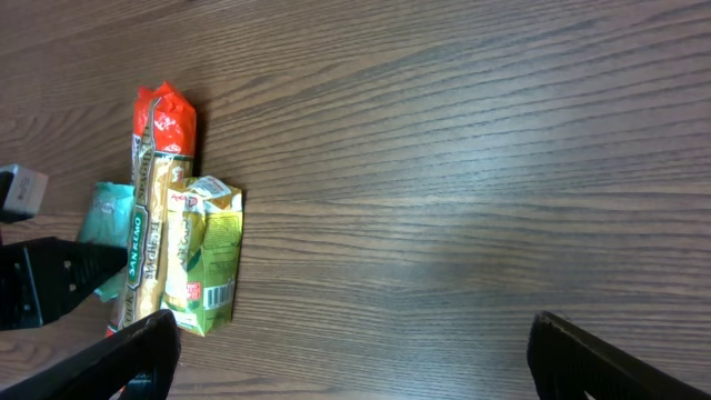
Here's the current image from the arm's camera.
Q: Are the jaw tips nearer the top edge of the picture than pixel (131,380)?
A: yes
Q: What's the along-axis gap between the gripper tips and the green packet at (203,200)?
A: approx. 209 millimetres
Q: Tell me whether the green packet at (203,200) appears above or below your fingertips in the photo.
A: above
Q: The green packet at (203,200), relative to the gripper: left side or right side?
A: left
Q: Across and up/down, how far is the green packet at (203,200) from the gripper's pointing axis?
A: 130 millimetres to the left / 60 millimetres down
